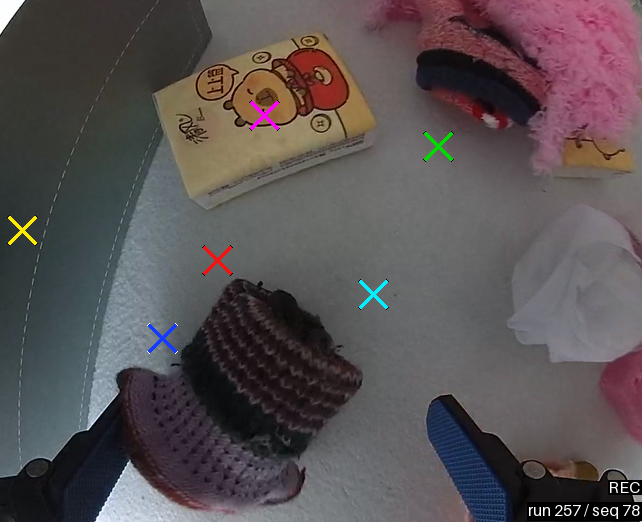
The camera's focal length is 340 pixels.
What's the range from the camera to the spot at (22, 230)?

Close to 0.070 metres.

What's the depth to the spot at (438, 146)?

Estimated at 0.141 metres.

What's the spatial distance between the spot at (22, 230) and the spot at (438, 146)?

It's about 0.161 metres.

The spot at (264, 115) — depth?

I'd estimate 0.118 metres.

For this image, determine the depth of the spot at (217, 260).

I'd estimate 0.133 metres.

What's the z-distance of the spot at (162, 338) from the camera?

It's 0.128 metres away.

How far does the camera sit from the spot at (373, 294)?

Estimated at 0.133 metres.

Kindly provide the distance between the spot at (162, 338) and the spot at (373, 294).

It comes to 0.090 metres.

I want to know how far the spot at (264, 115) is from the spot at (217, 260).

Estimated: 0.060 metres.

